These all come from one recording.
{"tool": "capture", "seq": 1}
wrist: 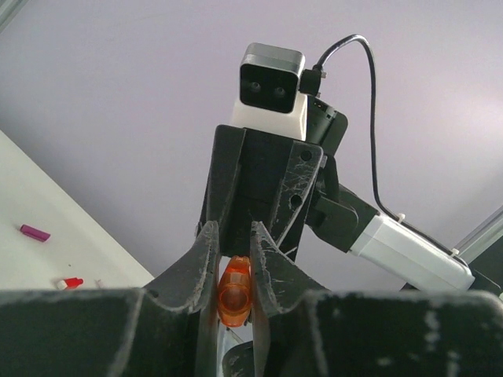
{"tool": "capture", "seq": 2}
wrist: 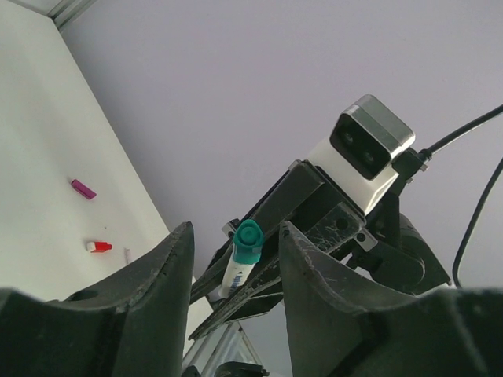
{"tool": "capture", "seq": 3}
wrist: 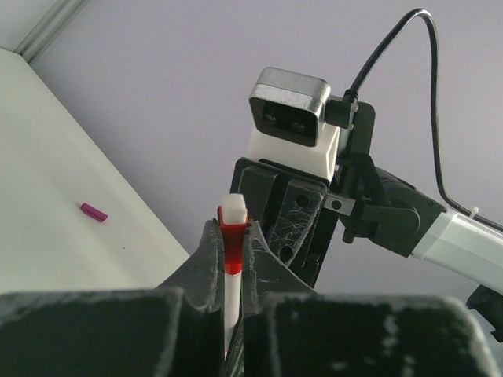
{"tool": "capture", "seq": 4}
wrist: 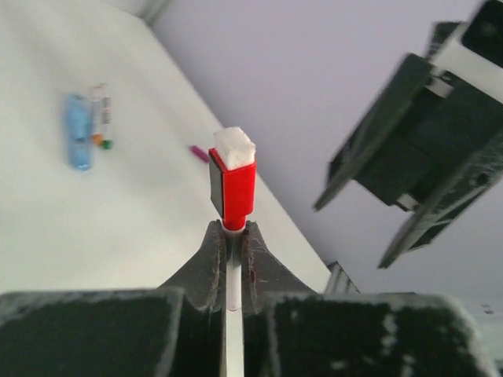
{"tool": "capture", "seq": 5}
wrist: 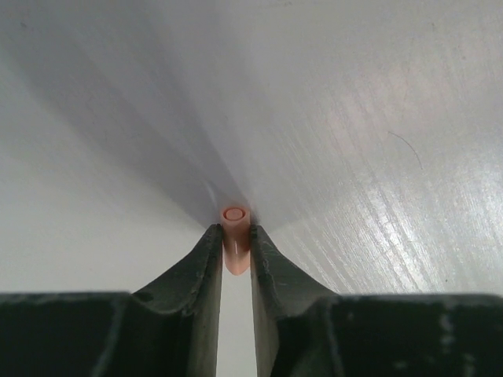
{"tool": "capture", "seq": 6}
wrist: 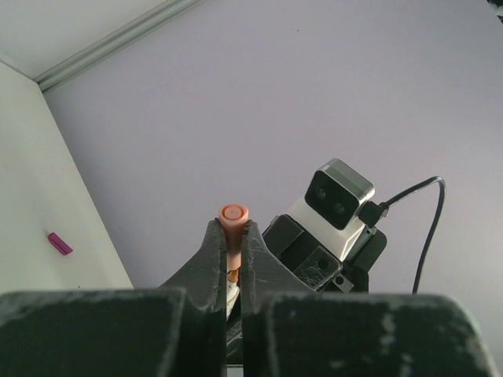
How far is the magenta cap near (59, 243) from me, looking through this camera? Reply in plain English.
Maybe 0.488 m.
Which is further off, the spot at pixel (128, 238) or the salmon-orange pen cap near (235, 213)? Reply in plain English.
The spot at pixel (128, 238) is more distant.
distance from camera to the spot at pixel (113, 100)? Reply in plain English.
It's roughly 0.755 m from the lens.
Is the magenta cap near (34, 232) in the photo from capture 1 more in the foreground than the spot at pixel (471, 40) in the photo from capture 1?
Yes
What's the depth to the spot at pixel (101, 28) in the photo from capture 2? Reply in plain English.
Its depth is about 0.725 m.
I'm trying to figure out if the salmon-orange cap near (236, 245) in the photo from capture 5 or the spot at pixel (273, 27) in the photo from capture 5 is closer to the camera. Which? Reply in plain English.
The spot at pixel (273, 27) in the photo from capture 5.
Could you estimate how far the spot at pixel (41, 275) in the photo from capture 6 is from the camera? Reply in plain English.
Roughly 0.430 m.
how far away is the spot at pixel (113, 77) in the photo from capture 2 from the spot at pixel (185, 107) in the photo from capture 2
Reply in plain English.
The distance is about 0.184 m.
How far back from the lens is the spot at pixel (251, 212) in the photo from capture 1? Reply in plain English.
Somewhere near 0.247 m.
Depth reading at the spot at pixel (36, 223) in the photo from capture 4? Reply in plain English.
0.271 m from the camera.
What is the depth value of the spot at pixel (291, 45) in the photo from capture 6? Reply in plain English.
Looks like 0.746 m.
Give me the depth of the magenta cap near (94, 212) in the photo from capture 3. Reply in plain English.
The camera is 0.496 m from the magenta cap near (94, 212) in the photo from capture 3.
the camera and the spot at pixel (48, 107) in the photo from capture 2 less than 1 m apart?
Yes
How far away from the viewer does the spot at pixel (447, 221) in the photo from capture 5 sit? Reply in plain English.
Depth: 0.139 m.
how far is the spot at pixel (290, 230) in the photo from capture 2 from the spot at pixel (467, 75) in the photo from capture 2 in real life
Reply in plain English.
My estimate is 0.629 m.
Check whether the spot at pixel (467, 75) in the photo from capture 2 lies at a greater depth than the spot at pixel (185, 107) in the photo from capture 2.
No
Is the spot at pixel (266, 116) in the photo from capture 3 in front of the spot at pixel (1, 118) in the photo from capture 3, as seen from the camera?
Yes
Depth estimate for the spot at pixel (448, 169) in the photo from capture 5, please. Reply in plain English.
It's about 0.125 m away.
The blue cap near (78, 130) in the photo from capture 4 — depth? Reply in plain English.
The blue cap near (78, 130) in the photo from capture 4 sits about 0.364 m away.
